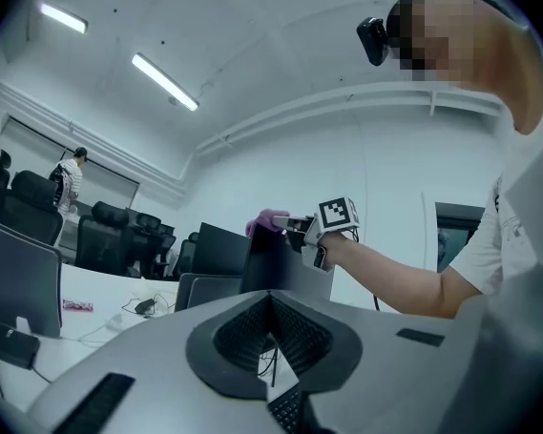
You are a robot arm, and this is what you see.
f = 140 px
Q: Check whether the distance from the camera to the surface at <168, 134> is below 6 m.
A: Yes.
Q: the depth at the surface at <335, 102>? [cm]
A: The camera is 141.2 cm from the surface at <335, 102>.
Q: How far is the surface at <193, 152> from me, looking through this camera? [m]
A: I'd estimate 2.766 m.
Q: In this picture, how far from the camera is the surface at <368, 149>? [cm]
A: 132.5 cm or so.
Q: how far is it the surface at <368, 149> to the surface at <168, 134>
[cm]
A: 380.2 cm or so.
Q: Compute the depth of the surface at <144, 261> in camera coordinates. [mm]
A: I'd say 1349 mm.
